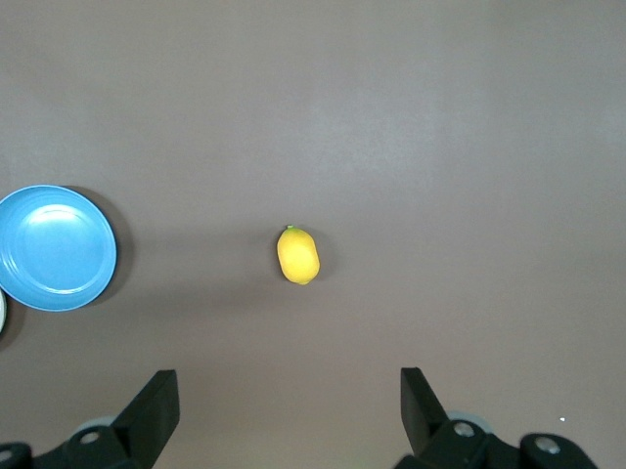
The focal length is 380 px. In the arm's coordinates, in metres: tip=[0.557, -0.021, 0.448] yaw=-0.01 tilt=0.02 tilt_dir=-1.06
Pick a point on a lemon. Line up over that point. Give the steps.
Lemon: at (298, 258)
Going straight down, the gripper lands at: (303, 241)
Gap right in the image ≈ -0.007 m
Gap up in the image ≈ -0.025 m
Image right, in the arm's axes = (cos(yaw), sin(yaw)) = (cos(-0.01), sin(-0.01)) = (1.000, -0.010)
Image up, in the arm's axes = (-sin(yaw), cos(yaw)) = (0.010, 1.000)
Move = gap right × image right + gap up × image up = -0.007 × (1.000, -0.010) + (-0.025) × (0.010, 1.000) = (-0.007, -0.025) m
New position = tip + move = (0.557, -0.021) + (-0.007, -0.025) = (0.550, -0.046) m
Length of the move = √((-0.007)² + (-0.025)²) = 0.026 m
Lined up to begin with (within 0.02 m)? 0.026 ≥ 0.02, so no
